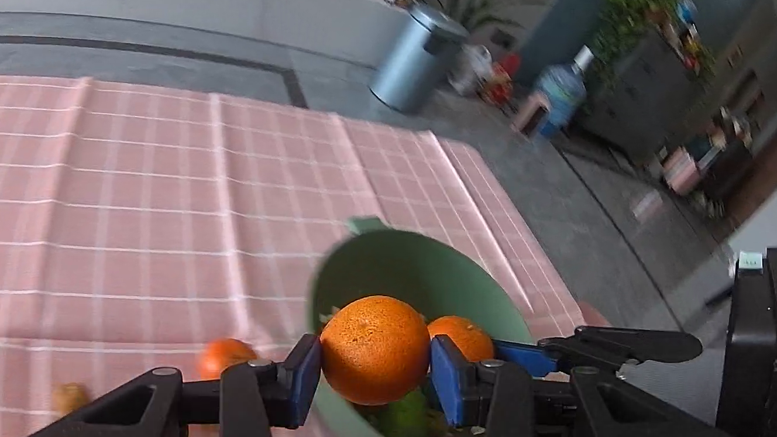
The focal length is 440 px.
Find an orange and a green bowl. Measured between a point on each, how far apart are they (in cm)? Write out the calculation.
Orange: pixel (374, 357), depth ≈ 13.4 cm
Green bowl: pixel (420, 271), depth ≈ 37.8 cm
Gap across the image ≈ 3.8 cm
Depth gap = 37.8 - 13.4 = 24.4 cm
Total distance = √(gap across the image² + depth gap²) = √(3.8² + 24.4²) = 24.7 cm
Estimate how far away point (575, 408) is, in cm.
8.6
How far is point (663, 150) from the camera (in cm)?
321.5
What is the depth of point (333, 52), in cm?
171.1
